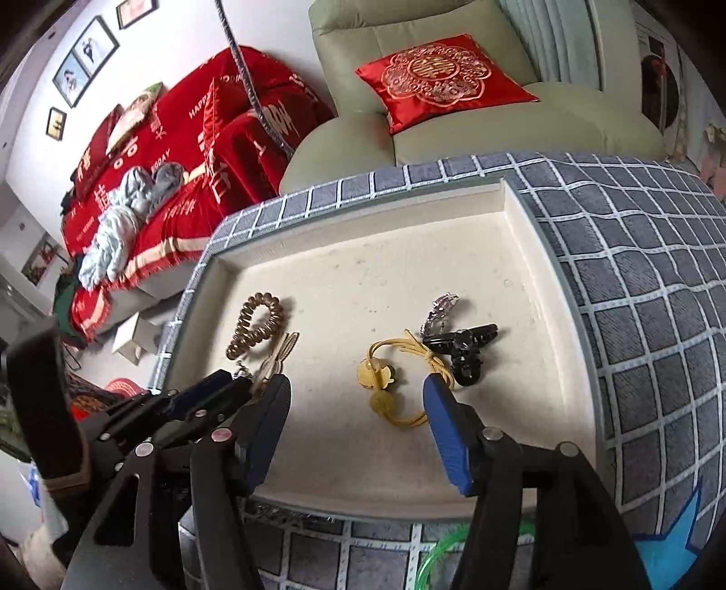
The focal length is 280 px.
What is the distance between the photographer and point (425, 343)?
0.152m

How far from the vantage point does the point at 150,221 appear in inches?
37.12

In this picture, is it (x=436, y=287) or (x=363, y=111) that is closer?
(x=436, y=287)

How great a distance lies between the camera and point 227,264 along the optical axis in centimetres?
27.4

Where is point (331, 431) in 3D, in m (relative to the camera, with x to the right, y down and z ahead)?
(-0.014, 0.072, 0.155)

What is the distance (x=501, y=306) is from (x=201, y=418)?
0.629 feet

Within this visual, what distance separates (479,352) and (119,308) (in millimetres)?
1732

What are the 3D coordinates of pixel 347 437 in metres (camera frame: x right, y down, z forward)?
(-0.004, 0.073, 0.150)

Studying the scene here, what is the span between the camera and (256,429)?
7.9cm

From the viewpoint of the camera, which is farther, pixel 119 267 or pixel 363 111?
pixel 119 267

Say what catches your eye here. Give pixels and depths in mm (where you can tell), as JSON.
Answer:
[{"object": "green bangle", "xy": [435, 562]}, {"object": "yellow cord charm", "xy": [370, 374]}, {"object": "brown coil bracelet", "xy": [256, 324]}, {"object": "cream tray", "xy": [363, 254], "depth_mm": 223}]

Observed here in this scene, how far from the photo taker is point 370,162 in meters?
0.477

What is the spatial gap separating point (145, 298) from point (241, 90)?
1098 mm

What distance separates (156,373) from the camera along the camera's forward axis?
248 millimetres

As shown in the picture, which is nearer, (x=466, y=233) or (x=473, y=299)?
(x=473, y=299)

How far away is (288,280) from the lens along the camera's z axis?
0.240 metres

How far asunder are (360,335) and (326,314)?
0.034 metres

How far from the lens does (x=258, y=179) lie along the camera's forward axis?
68.5 cm
